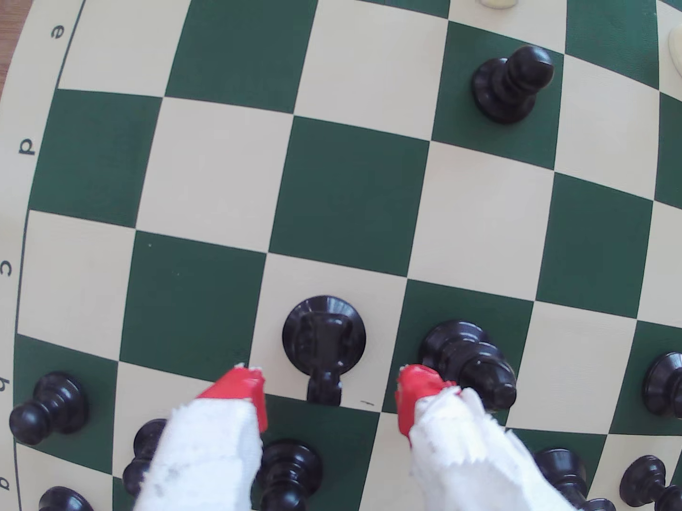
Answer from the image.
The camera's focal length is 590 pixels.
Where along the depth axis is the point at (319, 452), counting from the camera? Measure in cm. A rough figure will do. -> 15 centimetres
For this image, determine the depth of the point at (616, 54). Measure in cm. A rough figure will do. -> 15 centimetres
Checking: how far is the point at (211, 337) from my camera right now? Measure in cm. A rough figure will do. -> 15 centimetres
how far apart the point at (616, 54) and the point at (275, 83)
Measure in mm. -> 106 millimetres
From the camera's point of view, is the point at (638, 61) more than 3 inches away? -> yes
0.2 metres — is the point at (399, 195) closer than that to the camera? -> yes
